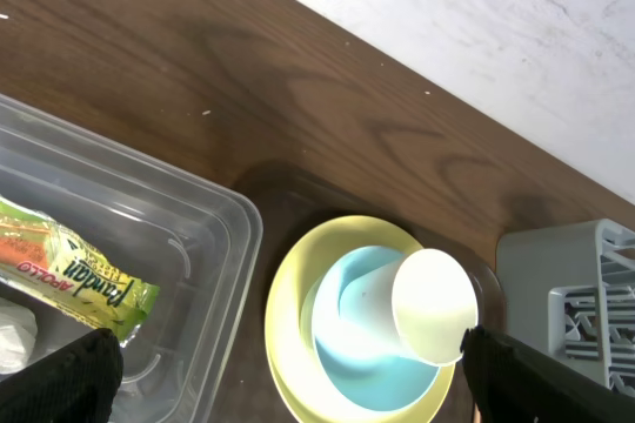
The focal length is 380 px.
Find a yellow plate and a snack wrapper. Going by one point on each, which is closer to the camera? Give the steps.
Yellow plate: at (294, 293), depth ≈ 30.9 cm
Snack wrapper: at (35, 254), depth ≈ 22.7 cm
Compare the depths: 22.7 < 30.9
Answer: snack wrapper
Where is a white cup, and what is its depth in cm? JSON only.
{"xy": [433, 302], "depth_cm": 26.4}
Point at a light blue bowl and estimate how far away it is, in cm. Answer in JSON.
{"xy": [363, 341], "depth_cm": 28.3}
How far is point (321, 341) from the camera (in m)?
0.300
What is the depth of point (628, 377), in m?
0.452
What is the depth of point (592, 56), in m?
0.354
